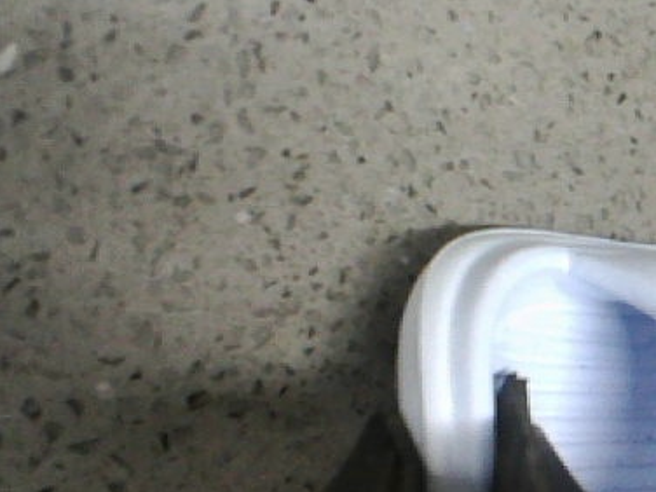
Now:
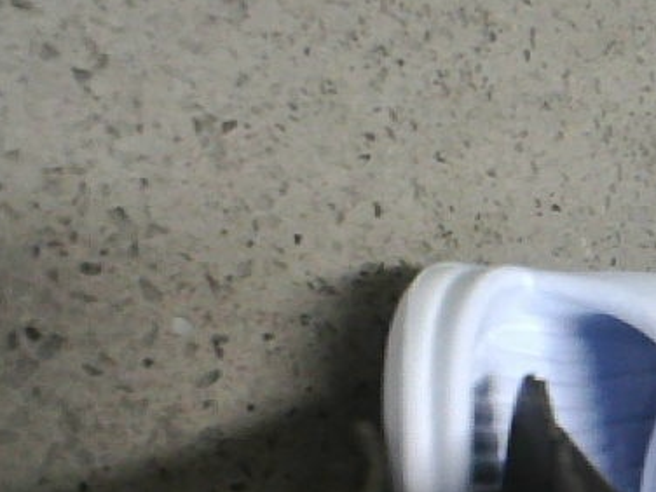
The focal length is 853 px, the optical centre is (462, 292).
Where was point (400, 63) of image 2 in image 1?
out of view
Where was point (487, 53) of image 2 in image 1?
out of view
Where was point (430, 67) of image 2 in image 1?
out of view
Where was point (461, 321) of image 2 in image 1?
moved
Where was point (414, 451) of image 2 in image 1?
moved
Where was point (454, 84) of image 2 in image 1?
out of view
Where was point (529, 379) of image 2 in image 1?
moved
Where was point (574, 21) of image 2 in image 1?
out of view
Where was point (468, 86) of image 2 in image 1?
out of view
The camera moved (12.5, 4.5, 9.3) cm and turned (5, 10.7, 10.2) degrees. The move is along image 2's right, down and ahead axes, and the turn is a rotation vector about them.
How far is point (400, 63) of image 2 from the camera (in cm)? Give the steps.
Same point in image 1: out of view, so can't triangulate
Depth ~ 17.0 cm
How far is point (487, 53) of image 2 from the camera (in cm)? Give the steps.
Same point in image 1: out of view, so can't triangulate
Depth ~ 18.7 cm
